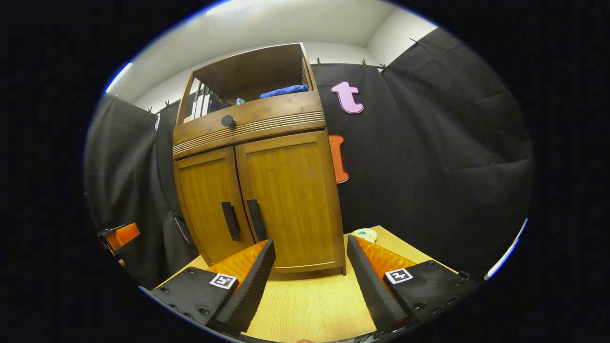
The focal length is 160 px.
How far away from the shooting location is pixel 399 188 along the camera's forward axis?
0.843 m

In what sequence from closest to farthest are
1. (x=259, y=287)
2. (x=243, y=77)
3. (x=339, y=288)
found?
1. (x=259, y=287)
2. (x=339, y=288)
3. (x=243, y=77)

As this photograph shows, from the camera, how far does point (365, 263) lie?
88 millimetres

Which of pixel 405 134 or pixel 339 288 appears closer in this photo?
pixel 339 288

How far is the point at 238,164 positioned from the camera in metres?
0.424

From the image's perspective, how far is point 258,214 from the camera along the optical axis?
39.8cm

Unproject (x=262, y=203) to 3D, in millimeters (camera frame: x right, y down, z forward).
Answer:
(-126, 94, 427)

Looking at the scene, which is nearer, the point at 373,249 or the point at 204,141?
the point at 373,249

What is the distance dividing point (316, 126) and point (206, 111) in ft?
1.684

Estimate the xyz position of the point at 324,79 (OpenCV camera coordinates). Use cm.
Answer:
(13.9, -80.3, 91.7)

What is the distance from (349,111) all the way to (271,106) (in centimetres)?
63.2

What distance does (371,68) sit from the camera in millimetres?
907

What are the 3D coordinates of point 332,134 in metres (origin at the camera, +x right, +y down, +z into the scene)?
(0.163, -0.282, 0.884)

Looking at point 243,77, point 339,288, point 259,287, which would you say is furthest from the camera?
point 243,77

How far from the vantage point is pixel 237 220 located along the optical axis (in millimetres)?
431

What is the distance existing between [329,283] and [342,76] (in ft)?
4.613

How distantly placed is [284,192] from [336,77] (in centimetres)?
105.0

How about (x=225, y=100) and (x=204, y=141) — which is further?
(x=225, y=100)

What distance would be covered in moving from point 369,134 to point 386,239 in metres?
0.701

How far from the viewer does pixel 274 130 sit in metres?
0.424

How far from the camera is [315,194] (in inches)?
16.74

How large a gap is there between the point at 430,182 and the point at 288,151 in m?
0.900

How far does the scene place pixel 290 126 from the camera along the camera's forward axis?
1.392 ft
